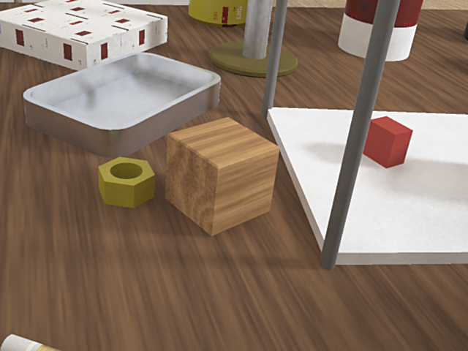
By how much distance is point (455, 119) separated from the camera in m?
0.498

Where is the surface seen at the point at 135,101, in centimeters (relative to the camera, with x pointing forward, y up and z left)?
(47.9, 6.5, 8.6)

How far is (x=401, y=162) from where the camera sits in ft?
1.352

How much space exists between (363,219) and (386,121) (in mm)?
98

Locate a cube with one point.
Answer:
(220, 174)

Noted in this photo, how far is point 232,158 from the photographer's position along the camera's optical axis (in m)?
0.314

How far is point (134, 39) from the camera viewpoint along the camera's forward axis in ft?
1.896

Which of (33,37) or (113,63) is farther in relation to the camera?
(33,37)

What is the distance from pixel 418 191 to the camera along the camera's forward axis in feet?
1.249

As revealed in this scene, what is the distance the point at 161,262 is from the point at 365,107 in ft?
0.451

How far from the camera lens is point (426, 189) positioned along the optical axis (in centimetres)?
38.4

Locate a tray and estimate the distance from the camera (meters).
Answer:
(121,102), 0.474 meters

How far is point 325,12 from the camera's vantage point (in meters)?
0.829

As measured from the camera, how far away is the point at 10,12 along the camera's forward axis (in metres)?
0.575

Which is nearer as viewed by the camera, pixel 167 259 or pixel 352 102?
pixel 167 259

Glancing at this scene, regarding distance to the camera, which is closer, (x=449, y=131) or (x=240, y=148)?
(x=240, y=148)

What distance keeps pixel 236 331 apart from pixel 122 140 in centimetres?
18.2

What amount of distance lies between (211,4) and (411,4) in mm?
239

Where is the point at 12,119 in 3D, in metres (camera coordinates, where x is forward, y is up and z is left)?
(0.434, 0.044, 0.174)
